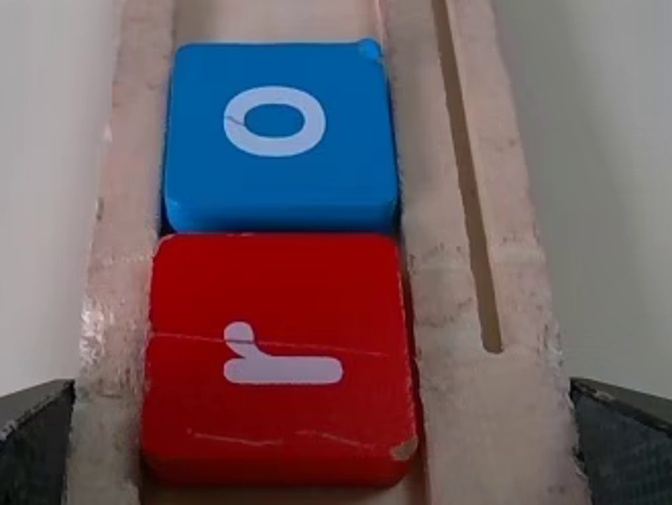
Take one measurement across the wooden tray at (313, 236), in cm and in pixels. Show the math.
True size ≈ 6.1 cm
Endpoints: (95, 232), (539, 242)
Size in pixels = √((539 - 95)² + (242 - 232)²) = 444 px
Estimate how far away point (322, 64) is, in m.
0.12
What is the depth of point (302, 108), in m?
0.12
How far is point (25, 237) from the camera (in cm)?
13.2
